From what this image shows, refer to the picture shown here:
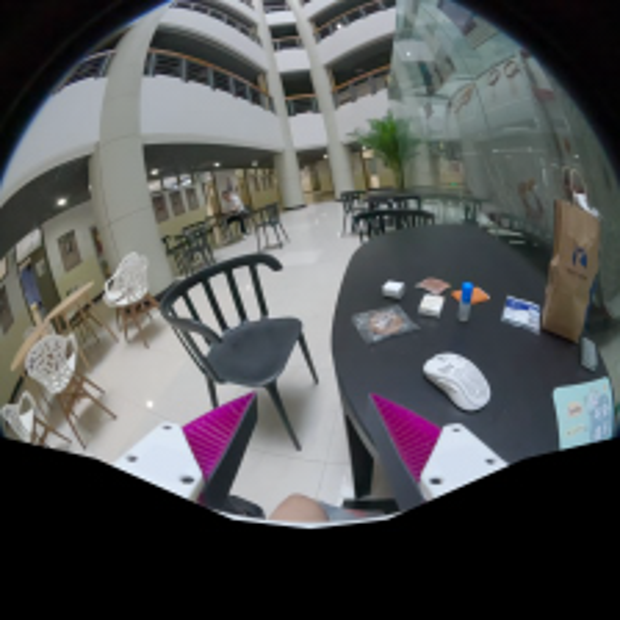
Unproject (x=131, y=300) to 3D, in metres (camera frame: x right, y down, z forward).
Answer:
(-1.863, -0.091, 2.009)

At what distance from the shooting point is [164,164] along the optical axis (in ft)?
12.037

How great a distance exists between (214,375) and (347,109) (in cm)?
813.8

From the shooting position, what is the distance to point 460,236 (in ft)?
3.124

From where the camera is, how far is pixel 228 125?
13.043 ft

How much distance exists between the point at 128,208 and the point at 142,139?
1206 millimetres

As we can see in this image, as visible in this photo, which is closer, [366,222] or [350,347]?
[350,347]

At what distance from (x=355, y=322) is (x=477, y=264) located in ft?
1.739

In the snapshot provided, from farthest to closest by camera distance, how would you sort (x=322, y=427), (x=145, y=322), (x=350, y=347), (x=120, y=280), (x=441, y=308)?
(x=145, y=322) → (x=120, y=280) → (x=322, y=427) → (x=441, y=308) → (x=350, y=347)

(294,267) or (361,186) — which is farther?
(361,186)

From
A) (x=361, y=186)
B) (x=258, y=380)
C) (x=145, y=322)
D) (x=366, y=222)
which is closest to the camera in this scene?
(x=258, y=380)

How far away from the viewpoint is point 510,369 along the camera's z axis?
0.951 feet

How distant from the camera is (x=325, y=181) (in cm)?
792.3

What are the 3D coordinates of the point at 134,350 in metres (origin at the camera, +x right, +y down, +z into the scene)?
(-1.929, 0.449, 2.100)

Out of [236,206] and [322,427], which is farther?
[236,206]

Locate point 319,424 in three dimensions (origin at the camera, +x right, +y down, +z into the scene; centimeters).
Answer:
(4.8, 59.8, 115.4)

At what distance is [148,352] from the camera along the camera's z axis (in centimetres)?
202.2

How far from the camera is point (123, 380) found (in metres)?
1.658

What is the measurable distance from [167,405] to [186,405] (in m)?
0.185

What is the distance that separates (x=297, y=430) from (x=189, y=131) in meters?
4.801

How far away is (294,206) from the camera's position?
7.781 meters

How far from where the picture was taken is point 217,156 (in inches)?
187.81

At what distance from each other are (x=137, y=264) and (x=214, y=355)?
6.719 ft
